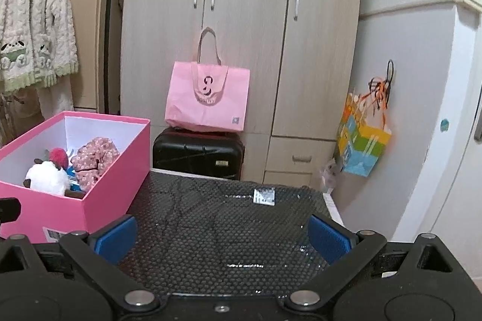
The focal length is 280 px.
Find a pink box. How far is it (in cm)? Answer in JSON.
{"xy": [89, 218], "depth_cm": 28.9}
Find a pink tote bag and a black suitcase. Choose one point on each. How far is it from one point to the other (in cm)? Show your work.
Pink tote bag: pixel (207, 98), depth ≈ 108.8 cm
Black suitcase: pixel (178, 150), depth ≈ 106.6 cm
Offset across the image ≈ 23.5 cm
Depth offset = 108.8 - 106.6 = 2.2 cm
Straight-line distance = √(offset across the image² + depth offset²) = √(23.5² + 2.2²) = 23.6 cm
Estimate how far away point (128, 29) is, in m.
1.075
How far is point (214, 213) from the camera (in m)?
0.462
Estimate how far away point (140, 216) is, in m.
0.434
